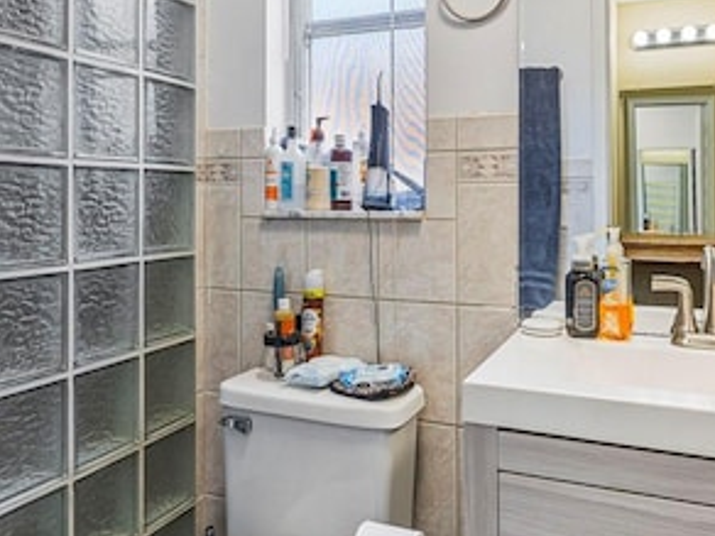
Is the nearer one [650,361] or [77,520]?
[650,361]

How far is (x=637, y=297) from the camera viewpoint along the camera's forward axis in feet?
4.38

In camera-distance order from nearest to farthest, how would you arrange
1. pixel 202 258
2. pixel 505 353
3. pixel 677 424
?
pixel 677 424, pixel 505 353, pixel 202 258

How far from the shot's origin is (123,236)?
1543mm

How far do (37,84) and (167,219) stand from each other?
47 centimetres

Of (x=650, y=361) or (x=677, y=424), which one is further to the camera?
(x=650, y=361)

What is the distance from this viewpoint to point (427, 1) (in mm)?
1462

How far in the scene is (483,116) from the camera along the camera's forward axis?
1429mm

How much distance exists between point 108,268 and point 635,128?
3.84ft

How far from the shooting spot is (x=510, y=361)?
1.14 meters

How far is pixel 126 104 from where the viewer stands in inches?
59.7

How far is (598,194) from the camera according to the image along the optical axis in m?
1.35

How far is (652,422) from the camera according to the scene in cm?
85

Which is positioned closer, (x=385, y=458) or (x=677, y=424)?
(x=677, y=424)

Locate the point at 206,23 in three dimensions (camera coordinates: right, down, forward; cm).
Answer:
(-39, -65, 172)

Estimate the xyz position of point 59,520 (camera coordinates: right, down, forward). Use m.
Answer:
(-0.59, 0.49, 1.42)

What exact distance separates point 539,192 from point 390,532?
729 millimetres

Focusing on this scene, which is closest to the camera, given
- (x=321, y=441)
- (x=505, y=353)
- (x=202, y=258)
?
(x=505, y=353)

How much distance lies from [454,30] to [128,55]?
744 mm

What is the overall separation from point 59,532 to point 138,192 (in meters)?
0.73

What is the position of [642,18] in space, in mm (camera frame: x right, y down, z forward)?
(585, -513, 1283)

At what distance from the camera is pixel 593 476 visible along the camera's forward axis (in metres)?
0.90

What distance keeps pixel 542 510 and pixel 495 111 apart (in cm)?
83
